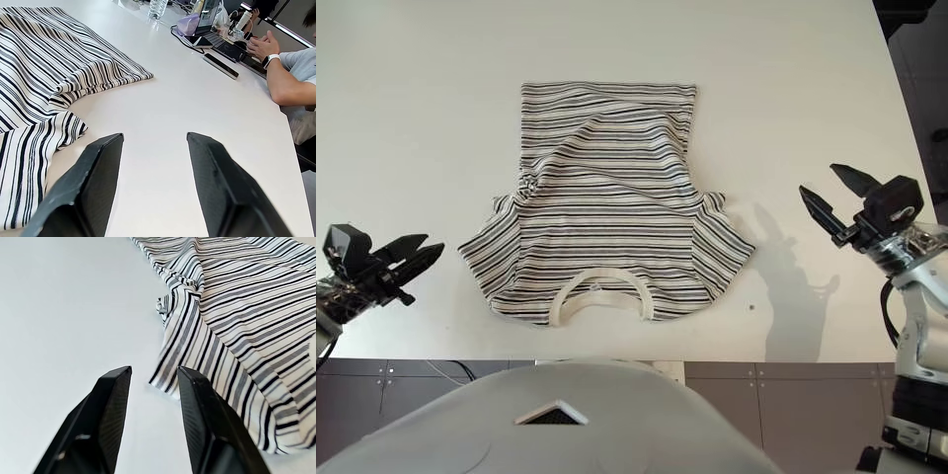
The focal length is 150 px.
The laptop located at (210, 20) is how far from the camera?
[a] 161.5cm
[b] 319.7cm
[c] 632.9cm
[d] 81.6cm
Answer: d
For this image, determine the depth of the phone located at (221, 66).
[a] 30.7cm
[b] 55.1cm
[c] 17.1cm
Answer: b
distance from camera to the point at (163, 53)?
[a] 46.3cm
[b] 32.1cm
Answer: a
please estimate depth for the point at (312, 71)
[a] 31.4cm
[b] 57.2cm
Answer: b
Which is at less depth: the point at (152, 11) or the point at (34, 204)?
[a] the point at (34, 204)
[b] the point at (152, 11)
Answer: a
Of the point at (279, 71) and the point at (247, 111), which has the smaller depth?
[a] the point at (279, 71)
[b] the point at (247, 111)
Answer: b
Work out how far the laptop located at (210, 20) is from the phone located at (221, 66).
[a] 21.9cm
[b] 44.9cm
[c] 187.7cm
[d] 91.8cm
Answer: b
